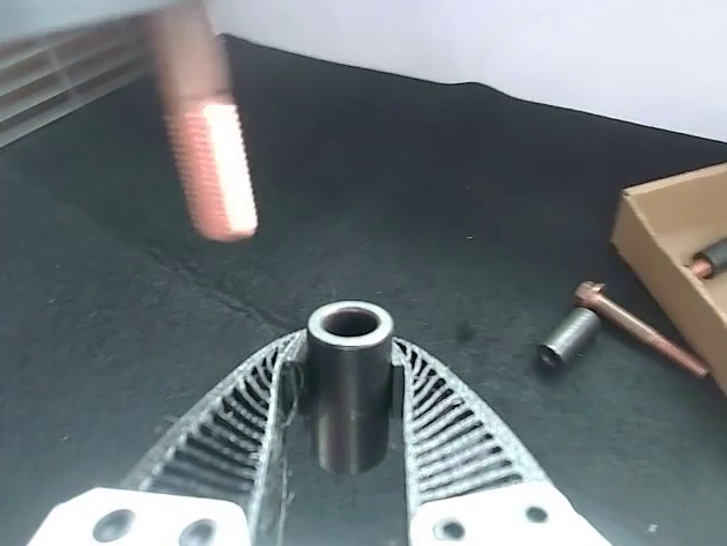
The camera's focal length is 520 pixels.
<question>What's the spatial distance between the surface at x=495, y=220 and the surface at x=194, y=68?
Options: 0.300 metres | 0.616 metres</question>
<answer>0.300 metres</answer>
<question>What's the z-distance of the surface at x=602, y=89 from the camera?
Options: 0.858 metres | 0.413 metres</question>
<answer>0.413 metres</answer>
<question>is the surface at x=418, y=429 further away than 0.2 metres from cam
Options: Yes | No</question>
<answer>No</answer>
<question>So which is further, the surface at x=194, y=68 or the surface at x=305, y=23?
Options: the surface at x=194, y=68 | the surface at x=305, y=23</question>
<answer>the surface at x=305, y=23</answer>
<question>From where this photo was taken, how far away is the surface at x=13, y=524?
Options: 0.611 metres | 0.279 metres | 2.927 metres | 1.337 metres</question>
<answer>0.279 metres</answer>
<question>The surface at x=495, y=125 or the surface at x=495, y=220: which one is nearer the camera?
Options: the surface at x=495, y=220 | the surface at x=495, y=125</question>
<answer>the surface at x=495, y=220</answer>
